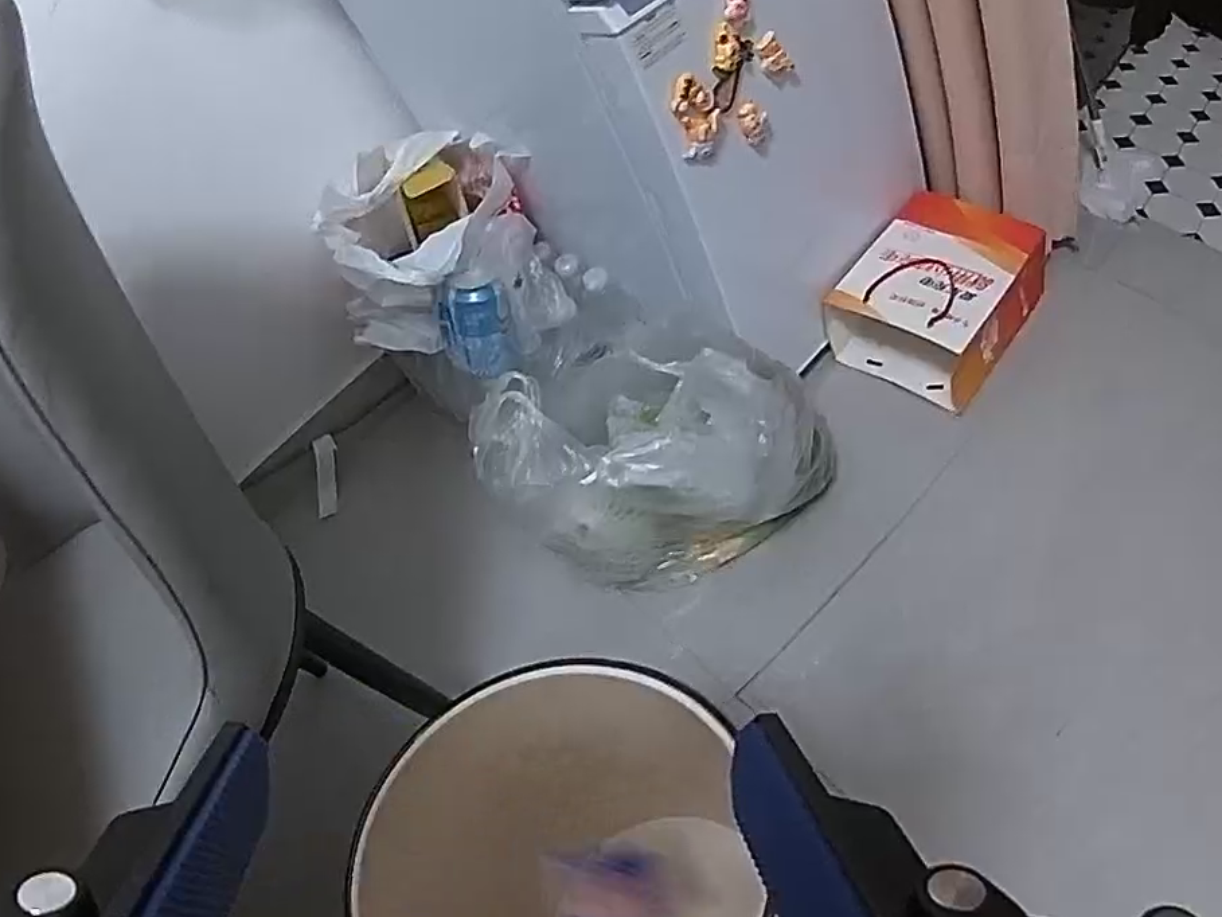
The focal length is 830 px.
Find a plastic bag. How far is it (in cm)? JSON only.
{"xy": [664, 448], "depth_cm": 80.7}
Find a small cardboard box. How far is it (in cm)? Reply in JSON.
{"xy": [948, 284], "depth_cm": 86.6}
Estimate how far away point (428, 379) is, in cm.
117.9
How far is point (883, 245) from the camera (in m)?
0.945
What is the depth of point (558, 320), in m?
0.954
